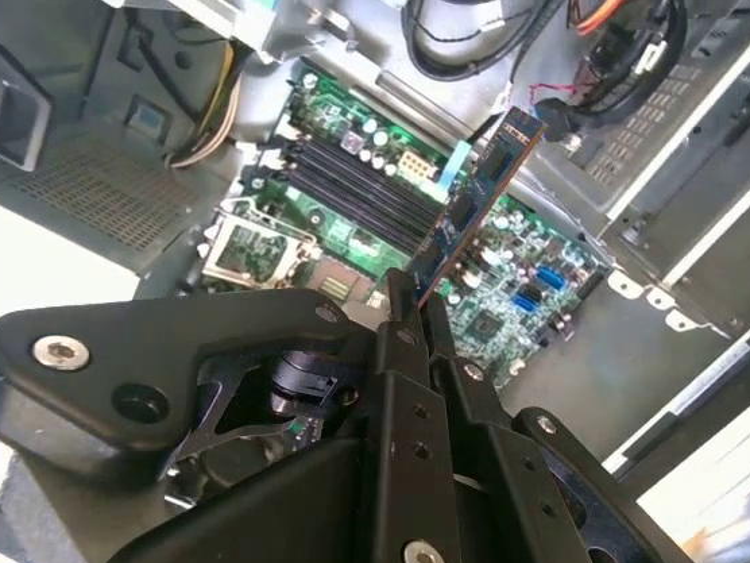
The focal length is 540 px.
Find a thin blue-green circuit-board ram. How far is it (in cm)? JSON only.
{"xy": [480, 207], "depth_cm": 14.2}
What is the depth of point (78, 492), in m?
0.065
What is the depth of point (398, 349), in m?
0.118
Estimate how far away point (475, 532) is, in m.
0.080
